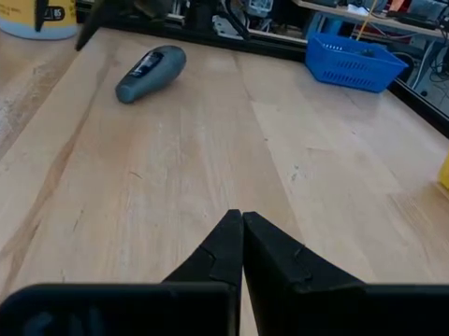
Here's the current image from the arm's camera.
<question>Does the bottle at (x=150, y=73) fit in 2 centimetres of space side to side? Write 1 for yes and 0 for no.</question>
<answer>0</answer>
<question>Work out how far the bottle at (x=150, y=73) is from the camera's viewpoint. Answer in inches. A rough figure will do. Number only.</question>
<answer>14</answer>
